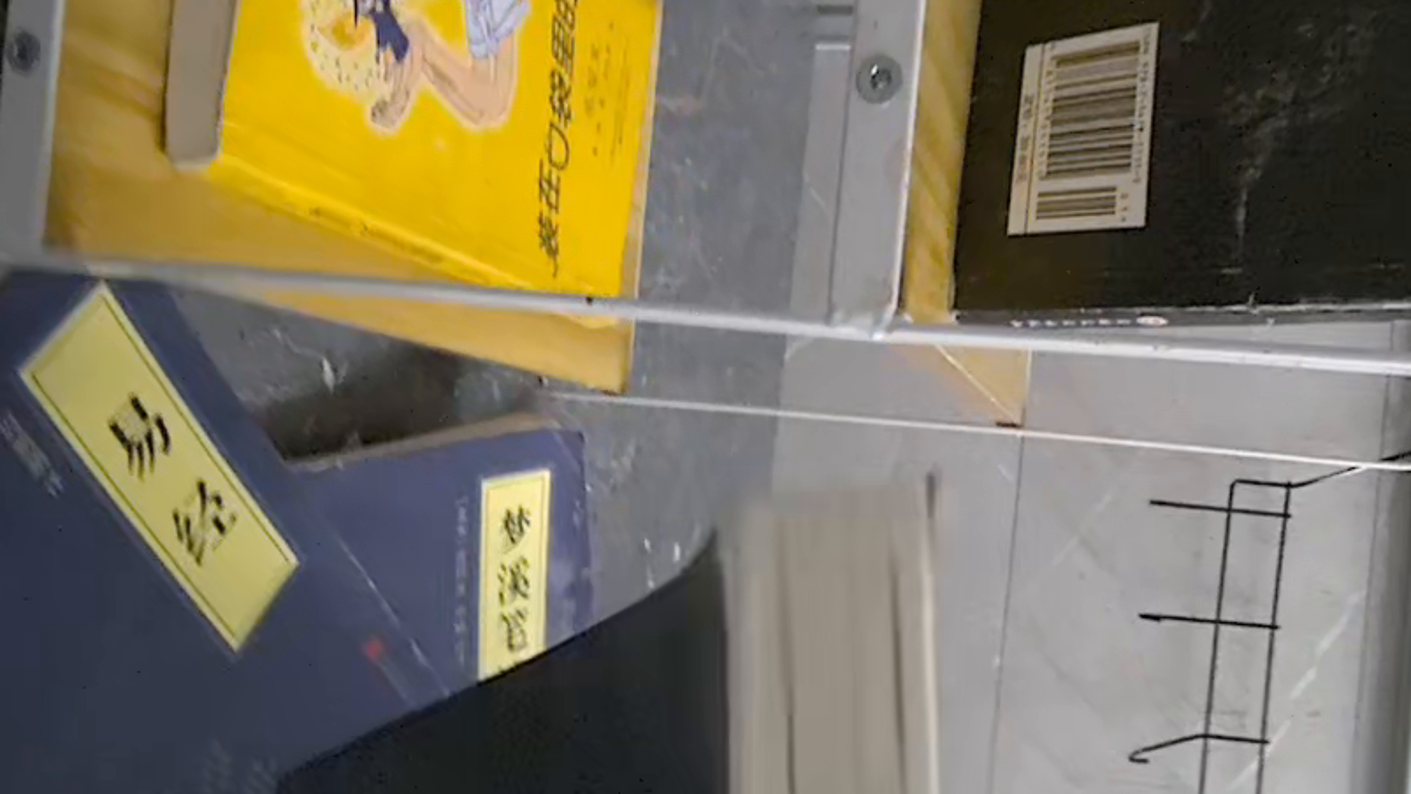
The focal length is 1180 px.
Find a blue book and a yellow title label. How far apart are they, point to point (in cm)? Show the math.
Blue book: at (0, 652), depth ≈ 25.0 cm
Yellow title label: at (95, 380), depth ≈ 26.9 cm
Offset in the image plane ≈ 5.6 cm
Depth offset = 26.9 − 25.0 = 1.9 cm
Total distance = √(offset in the image plane² + depth offset²) = √(5.6² + 1.9²) = 5.9 cm
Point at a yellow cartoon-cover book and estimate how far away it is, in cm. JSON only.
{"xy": [434, 109], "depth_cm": 33.4}
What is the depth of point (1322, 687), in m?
0.839
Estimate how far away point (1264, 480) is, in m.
0.849
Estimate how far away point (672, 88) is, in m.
0.630
